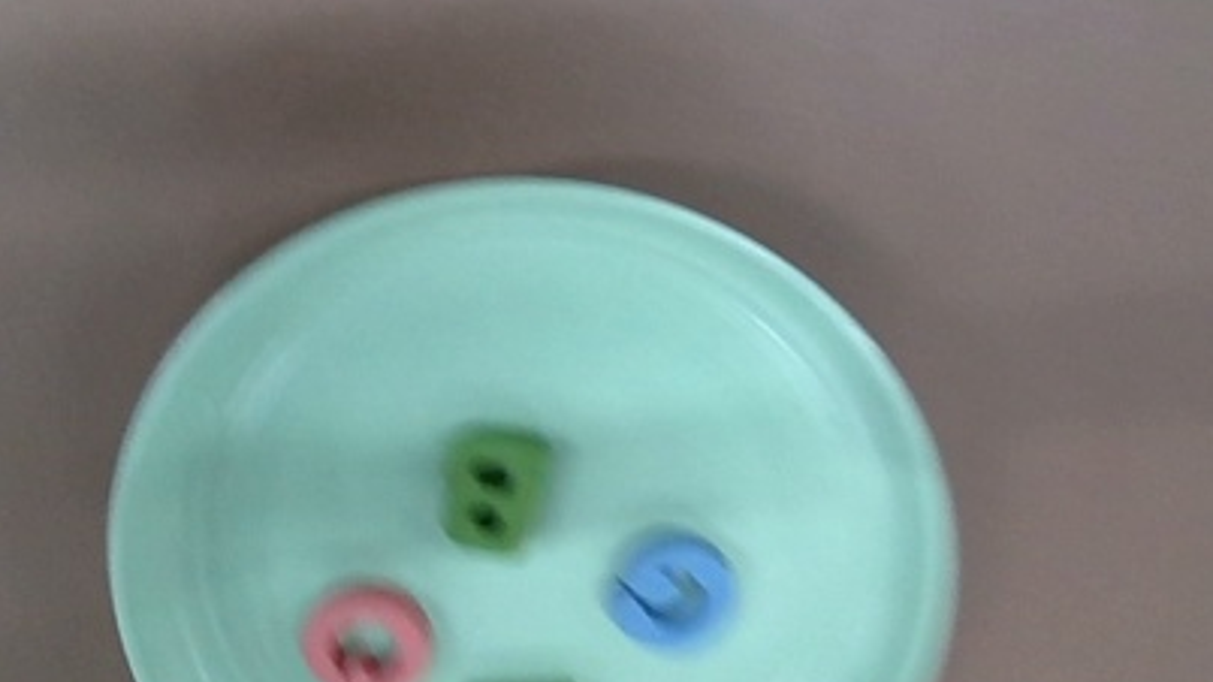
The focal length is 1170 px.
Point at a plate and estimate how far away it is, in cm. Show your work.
Pixel: (568, 300)
Edges: (109, 505), (953, 610)
Size in the image = √((953 − 109)² + (610 − 505)²) = 851 px
Actual size ≈ 19.8 cm
Depth = focal length × actual size ÷ size in the image = 1170 × 19.8 ÷ 851 = 27.2 cm
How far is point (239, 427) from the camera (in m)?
0.281
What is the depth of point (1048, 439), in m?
0.296
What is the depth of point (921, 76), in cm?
26.9
